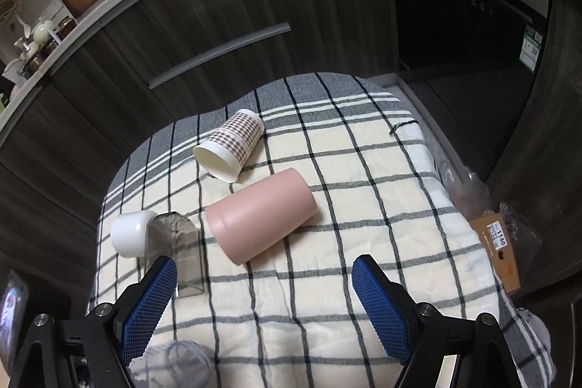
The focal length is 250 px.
(1) I need the width of the pink cup @ (259, 215). Roughly is fine.
Solution: 6 centimeters
(2) How long is the pink cup @ (259, 215) in reality? Roughly is fine.
Solution: 11 centimeters
(3) The white cup @ (225, 149) or the cloth @ (301, 360): which one is farther away from the camera?
Solution: the white cup
(4) What is the distance between the pink cup @ (259, 215) and the cloth @ (301, 360), measured point to point? Roughly is fine.
Solution: 16 centimeters
(5) In this picture, how far from the camera is the pink cup @ (259, 215)? Roughly is fine.
Solution: 24 centimeters
